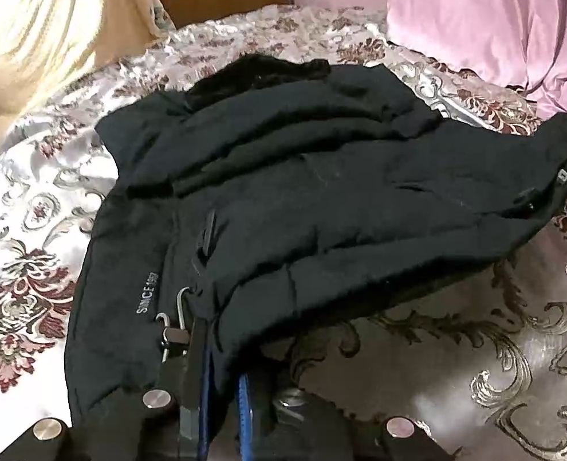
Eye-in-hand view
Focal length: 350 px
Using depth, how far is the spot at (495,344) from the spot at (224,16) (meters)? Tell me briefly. Just about 1.863 metres.
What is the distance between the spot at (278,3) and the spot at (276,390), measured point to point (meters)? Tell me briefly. About 2.055 metres, straight-line.
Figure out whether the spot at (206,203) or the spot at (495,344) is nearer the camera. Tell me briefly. Looks like the spot at (495,344).
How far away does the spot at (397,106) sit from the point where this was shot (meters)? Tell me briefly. 0.490 metres from the camera.
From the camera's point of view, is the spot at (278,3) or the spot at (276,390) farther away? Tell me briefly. The spot at (278,3).
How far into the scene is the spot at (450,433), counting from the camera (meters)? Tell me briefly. About 0.186 metres from the camera.
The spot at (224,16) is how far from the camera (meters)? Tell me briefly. 1.586 metres.
